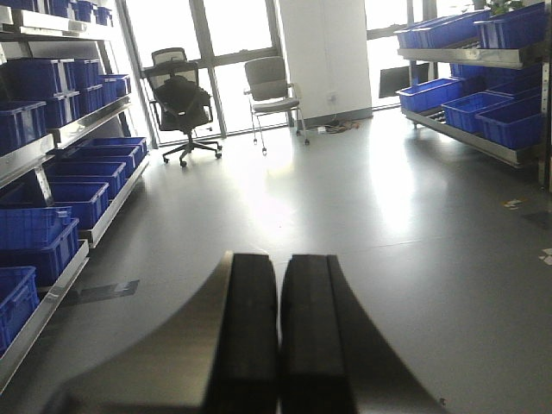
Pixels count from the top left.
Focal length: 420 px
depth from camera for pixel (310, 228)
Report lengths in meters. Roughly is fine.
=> 2.4
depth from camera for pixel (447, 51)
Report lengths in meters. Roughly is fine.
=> 3.0
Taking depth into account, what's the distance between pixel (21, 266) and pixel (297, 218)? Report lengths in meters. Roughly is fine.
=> 1.4
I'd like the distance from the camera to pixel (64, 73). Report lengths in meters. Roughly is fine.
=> 2.2
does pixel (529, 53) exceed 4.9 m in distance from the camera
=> Nope.
